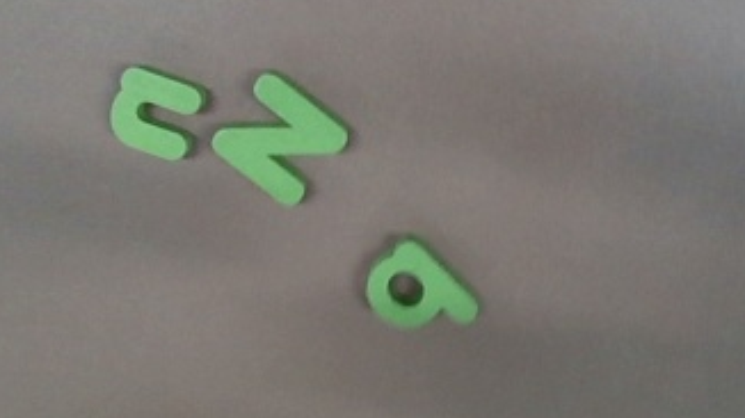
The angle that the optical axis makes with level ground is 75 degrees.
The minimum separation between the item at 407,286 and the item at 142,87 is 6.5cm.
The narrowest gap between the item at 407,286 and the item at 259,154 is 3.1cm.
